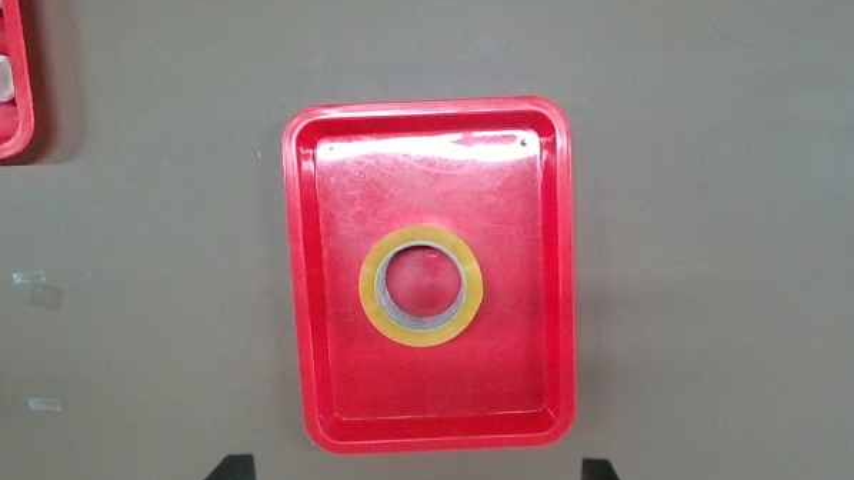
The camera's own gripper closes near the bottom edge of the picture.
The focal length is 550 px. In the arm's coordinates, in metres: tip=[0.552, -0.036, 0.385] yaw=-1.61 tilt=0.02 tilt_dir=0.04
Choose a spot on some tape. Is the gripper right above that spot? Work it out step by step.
Tape: pixel (407, 329)
Where the gripper would land: (447, 295)
Offset right in the picture ≈ -0.035 m
Offset up in the picture ≈ -0.024 m
Picture right, in the arm's axes = (cos(yaw), sin(yaw)) = (cos(-1.61), sin(-1.61)) = (-0.039, -0.999)
Picture up, in the arm's axes = (-sin(yaw), cos(yaw)) = (0.999, -0.039)
Move = offset right × picture right + offset up × picture up = -0.035 × (-0.039, -0.999) + (-0.024) × (0.999, -0.039) = (-0.023, 0.036) m
New position = tip + move = (0.552, -0.036) + (-0.023, 0.036) = (0.529, 0.000) m
Distance to move = √((-0.023)² + 0.036²) = 0.043 m
Lined up (within 0.02 m)? 0.043 ≥ 0.02, so no
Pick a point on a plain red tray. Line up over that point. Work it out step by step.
Plain red tray: pixel (477, 169)
Where the gripper would land: (447, 295)
Offset right in the picture ≈ 0.032 m
Offset up in the picture ≈ 0.123 m
Picture right, in the arm's axes = (cos(yaw), sin(yaw)) = (cos(-1.61), sin(-1.61)) = (-0.039, -0.999)
Picture up, in the arm's axes = (-sin(yaw), cos(yaw)) = (0.999, -0.039)
Move = offset right × picture right + offset up × picture up = 0.032 × (-0.039, -0.999) + 0.123 × (0.999, -0.039) = (0.122, -0.037) m
New position = tip + move = (0.552, -0.036) + (0.122, -0.037) = (0.674, -0.073) m
Distance to move = √(0.122² + (-0.037)²) = 0.127 m
Lined up to begin with (within 0.02 m)? 0.127 ≥ 0.02, so no
